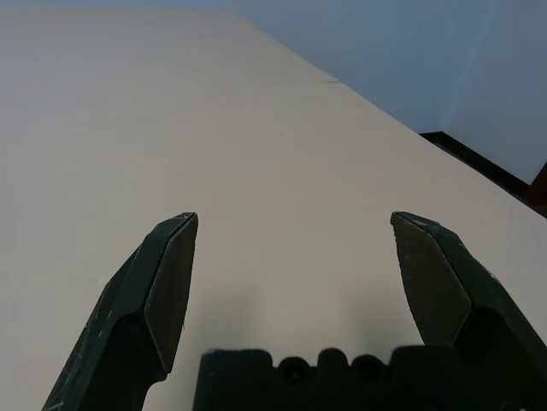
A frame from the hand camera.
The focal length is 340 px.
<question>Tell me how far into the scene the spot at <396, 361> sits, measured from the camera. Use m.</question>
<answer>0.059 m.</answer>
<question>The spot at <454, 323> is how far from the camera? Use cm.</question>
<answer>8.2 cm.</answer>
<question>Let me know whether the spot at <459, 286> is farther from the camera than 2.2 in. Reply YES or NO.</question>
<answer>YES.</answer>
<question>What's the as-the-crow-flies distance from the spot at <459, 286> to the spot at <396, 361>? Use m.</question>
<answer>0.033 m.</answer>
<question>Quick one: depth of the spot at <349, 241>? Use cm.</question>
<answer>21.7 cm.</answer>
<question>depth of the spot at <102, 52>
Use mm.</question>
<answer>532 mm.</answer>
